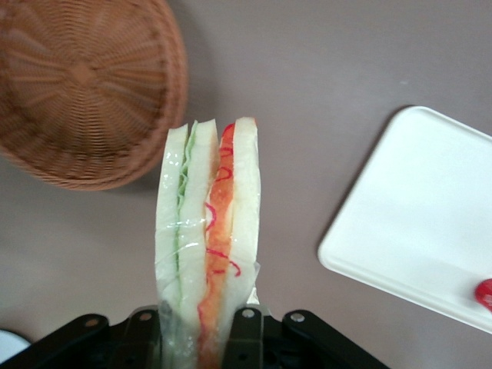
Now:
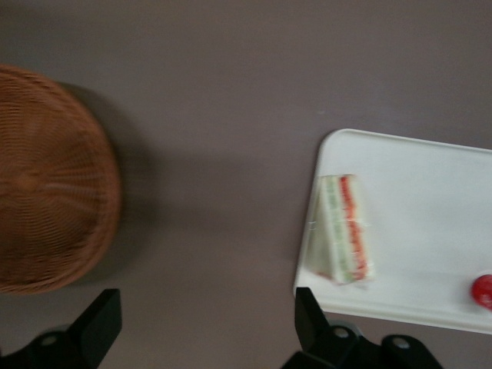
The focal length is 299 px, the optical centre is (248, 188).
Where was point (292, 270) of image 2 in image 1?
[321, 230]
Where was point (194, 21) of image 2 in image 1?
out of view
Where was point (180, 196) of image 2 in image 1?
hidden
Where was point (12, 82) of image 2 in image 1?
out of view
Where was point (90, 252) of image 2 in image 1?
[139, 164]
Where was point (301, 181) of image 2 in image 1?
[360, 148]
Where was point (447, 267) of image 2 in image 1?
[464, 263]
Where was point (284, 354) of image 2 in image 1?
[289, 301]
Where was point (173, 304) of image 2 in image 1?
hidden
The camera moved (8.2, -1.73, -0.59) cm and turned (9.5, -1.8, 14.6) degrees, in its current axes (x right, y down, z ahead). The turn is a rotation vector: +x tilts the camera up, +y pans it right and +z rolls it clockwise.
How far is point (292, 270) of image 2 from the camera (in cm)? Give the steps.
Same point in image 1: (321, 230)
Lens distortion: small
Without the rotation = (321, 230) rotated by (-9.5, 1.8, -14.6) degrees = (349, 260)
Disparity in x = 349 - 292 = 57 px
Pixels from centre = 349 - 248 = 101 px
Depth = (focal length * move right - pixels from centre * move ahead) / disparity = (299 * 8.2 - 101 * (-0.59)) / 57 = (2451.8 - (-59.59)) / 57 = 2511.39 / 57 = 44.1 cm
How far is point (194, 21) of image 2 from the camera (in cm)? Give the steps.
Same point in image 1: out of view, so can't triangulate
Estimated depth: about 38.7 cm
